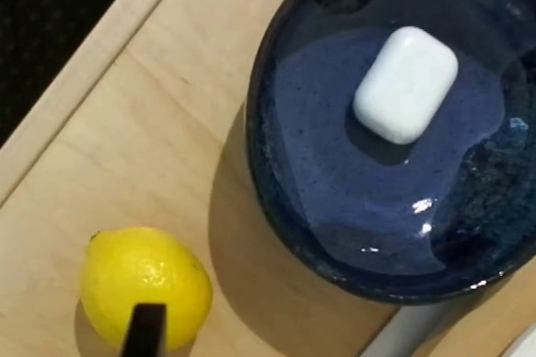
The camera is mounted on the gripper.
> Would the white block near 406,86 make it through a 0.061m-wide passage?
Yes
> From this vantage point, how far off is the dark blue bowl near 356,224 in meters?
Looks like 0.394m.
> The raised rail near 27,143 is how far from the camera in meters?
0.391m, roughly.
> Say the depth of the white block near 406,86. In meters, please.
It's roughly 0.369m from the lens.
